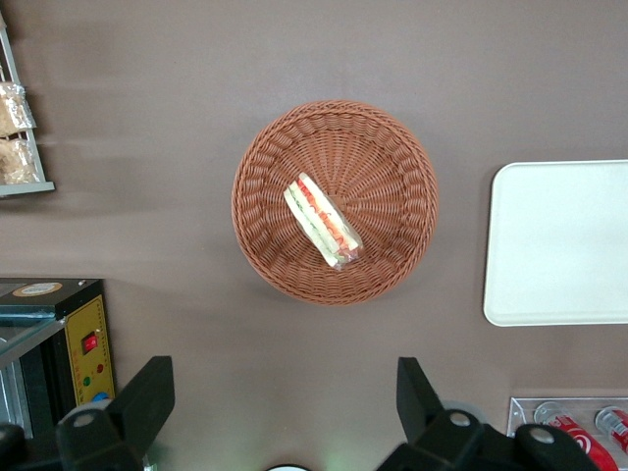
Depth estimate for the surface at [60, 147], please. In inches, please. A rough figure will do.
23 inches
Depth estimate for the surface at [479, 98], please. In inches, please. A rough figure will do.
22 inches
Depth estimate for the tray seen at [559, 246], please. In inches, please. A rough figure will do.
24 inches
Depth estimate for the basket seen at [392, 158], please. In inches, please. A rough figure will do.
22 inches
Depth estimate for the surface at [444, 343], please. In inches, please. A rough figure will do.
25 inches
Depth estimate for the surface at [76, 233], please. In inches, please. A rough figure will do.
24 inches
